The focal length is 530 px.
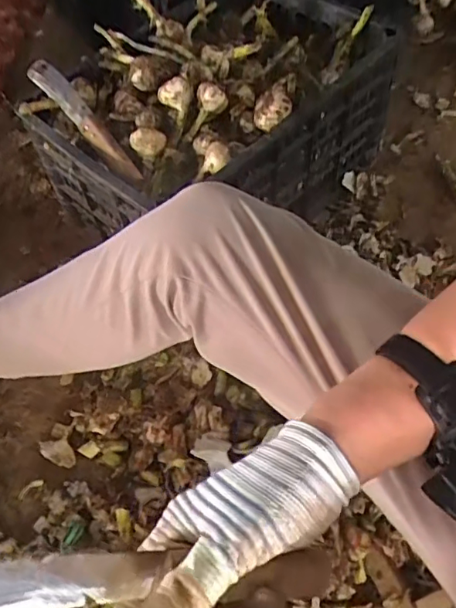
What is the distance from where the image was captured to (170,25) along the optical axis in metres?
0.71

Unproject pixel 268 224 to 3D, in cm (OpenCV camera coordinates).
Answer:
(3.5, -6.9, 45.6)

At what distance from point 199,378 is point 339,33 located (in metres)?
0.54

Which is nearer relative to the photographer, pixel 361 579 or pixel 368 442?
pixel 368 442

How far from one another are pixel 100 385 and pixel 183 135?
33.2cm

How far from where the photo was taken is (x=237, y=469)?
303 millimetres

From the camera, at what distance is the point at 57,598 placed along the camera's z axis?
0.827 feet

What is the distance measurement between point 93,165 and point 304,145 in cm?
27.9

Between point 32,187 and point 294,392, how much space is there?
66.2 centimetres

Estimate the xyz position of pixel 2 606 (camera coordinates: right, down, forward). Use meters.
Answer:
(-0.101, 0.136, 0.241)

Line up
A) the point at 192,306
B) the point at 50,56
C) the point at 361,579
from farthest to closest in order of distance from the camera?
1. the point at 50,56
2. the point at 361,579
3. the point at 192,306

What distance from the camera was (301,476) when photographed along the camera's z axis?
286 mm

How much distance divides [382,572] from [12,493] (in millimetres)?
433

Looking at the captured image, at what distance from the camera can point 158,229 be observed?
18.86 inches

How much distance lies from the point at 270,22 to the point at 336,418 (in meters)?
0.63

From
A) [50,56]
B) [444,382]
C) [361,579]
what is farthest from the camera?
[50,56]

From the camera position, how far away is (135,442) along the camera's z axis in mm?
651

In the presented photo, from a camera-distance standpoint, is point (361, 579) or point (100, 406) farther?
point (100, 406)

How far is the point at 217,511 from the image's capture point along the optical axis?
0.922 feet

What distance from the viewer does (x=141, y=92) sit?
26.27 inches

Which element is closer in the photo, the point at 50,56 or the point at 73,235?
the point at 73,235

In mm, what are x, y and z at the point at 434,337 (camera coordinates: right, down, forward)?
(126, 21, 326)

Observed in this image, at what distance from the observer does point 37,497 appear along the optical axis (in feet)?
2.09
